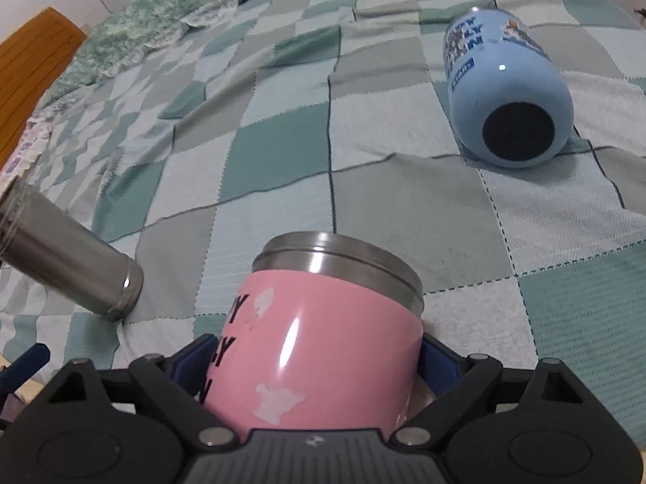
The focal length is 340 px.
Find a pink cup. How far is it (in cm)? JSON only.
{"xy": [319, 347], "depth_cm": 9.3}
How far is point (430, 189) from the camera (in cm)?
20.1
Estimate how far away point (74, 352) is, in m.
0.26
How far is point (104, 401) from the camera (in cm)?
6.0
